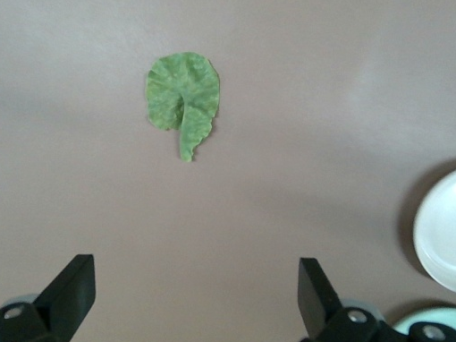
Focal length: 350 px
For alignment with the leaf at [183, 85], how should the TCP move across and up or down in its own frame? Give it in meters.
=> Shift 0.039 meters left and 0.114 meters up.
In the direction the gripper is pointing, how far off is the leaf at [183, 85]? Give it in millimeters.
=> Still 327 millimeters.
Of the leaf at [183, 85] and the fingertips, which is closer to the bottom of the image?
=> The fingertips are nearer the bottom of the image than the leaf at [183, 85].
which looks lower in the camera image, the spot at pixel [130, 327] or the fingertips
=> The spot at pixel [130, 327] is lower in the camera image.
